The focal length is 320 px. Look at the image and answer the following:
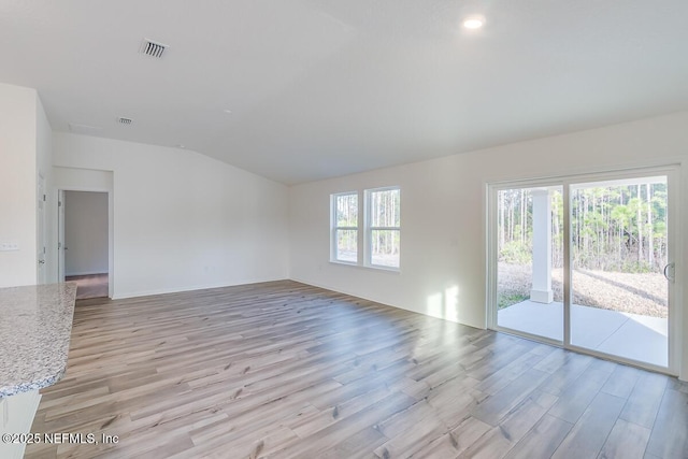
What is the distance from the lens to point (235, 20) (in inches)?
100.0

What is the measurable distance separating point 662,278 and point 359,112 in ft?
11.7

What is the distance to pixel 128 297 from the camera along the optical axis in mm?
6258

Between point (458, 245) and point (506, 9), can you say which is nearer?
point (506, 9)

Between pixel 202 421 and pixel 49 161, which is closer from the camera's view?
pixel 202 421

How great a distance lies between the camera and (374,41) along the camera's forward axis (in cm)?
262

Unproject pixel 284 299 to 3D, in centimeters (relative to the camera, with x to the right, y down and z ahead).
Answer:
(-113, 133, 616)

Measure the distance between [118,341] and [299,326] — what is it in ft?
7.16

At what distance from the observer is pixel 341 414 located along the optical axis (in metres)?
2.39

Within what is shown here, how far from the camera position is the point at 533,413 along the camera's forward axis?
2.41 metres

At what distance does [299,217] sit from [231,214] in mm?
1607

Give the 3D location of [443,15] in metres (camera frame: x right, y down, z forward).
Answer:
(0.68, -1.46, 2.21)

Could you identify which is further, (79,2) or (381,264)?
(381,264)

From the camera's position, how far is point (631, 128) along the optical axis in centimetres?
320

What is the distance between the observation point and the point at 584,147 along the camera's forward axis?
349 centimetres

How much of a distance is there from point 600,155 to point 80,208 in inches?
474

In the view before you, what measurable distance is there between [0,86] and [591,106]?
20.0 feet

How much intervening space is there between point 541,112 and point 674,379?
2.76 metres

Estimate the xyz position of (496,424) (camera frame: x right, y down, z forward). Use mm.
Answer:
(1072, 1371, 2281)

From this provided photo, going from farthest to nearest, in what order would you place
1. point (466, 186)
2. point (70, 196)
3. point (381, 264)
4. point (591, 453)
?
point (70, 196) → point (381, 264) → point (466, 186) → point (591, 453)

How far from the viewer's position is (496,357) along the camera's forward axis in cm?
344

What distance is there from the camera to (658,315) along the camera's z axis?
126 inches

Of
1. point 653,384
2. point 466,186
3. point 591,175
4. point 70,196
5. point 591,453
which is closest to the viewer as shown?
point 591,453
